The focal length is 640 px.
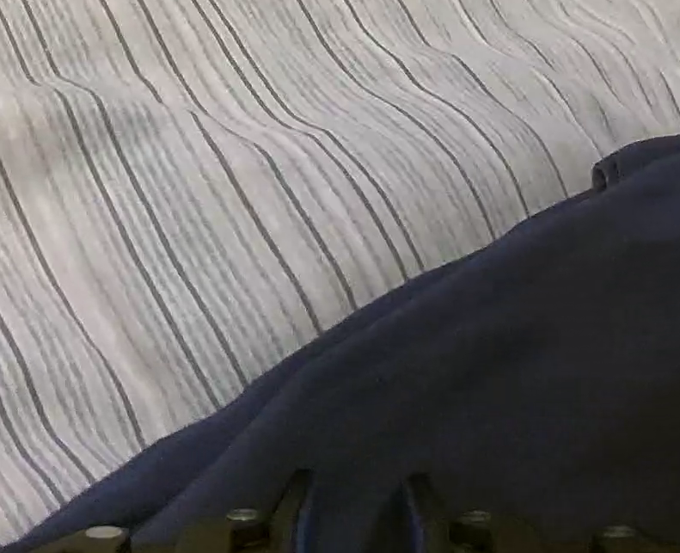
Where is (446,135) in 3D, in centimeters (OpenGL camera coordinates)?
(3.9, 5.3, -23.0)

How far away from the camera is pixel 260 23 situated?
22.9 centimetres

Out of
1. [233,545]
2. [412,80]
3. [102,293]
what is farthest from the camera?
[412,80]

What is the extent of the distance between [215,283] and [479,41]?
0.538 feet

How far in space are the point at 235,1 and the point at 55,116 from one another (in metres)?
0.085

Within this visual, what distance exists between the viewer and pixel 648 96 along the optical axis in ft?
0.936

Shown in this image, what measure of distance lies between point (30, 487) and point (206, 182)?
0.341ft

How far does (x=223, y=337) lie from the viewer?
0.174 meters

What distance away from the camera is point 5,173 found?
0.176 m

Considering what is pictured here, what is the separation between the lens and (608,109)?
10.54 inches

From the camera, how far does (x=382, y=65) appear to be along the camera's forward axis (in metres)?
0.238

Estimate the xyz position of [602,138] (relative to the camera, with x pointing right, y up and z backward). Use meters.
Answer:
(0.113, 0.062, -0.255)

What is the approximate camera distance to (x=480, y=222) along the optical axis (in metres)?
0.213

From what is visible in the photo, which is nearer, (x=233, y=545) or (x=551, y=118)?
(x=233, y=545)

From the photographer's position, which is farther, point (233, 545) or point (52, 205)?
point (52, 205)

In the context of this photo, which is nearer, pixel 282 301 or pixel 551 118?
pixel 282 301

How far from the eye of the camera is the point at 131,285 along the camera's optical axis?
0.572 ft

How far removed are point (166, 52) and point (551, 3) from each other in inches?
7.74

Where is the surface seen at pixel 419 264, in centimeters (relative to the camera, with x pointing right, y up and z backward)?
(2.5, 0.4, -19.8)

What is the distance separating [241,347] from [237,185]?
2.10 inches

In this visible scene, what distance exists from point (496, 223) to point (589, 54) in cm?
13.5

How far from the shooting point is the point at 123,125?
7.65 inches

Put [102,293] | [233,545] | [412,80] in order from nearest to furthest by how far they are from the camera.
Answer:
[233,545] < [102,293] < [412,80]
